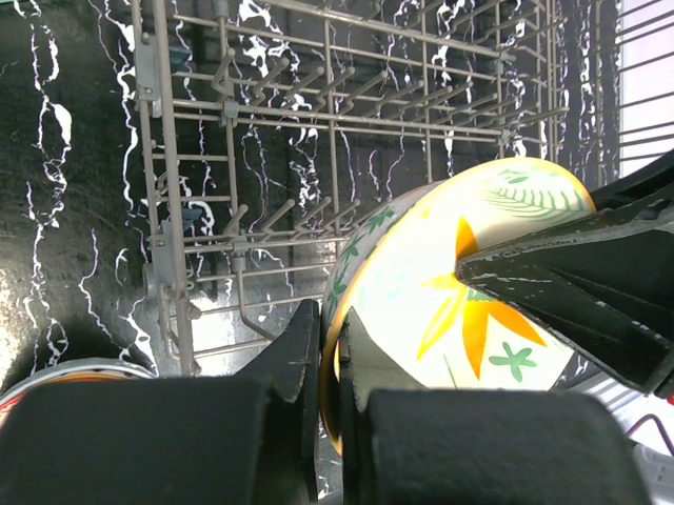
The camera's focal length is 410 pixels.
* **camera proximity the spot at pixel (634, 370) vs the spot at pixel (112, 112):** The spot at pixel (634, 370)
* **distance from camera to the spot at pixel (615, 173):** 26 in
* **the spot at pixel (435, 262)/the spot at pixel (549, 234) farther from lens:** The spot at pixel (435, 262)
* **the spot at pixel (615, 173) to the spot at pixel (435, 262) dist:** 25 in
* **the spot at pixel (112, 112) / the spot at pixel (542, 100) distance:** 20 in
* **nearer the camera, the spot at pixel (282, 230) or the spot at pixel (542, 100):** The spot at pixel (282, 230)
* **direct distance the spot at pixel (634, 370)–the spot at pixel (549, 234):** 2 in
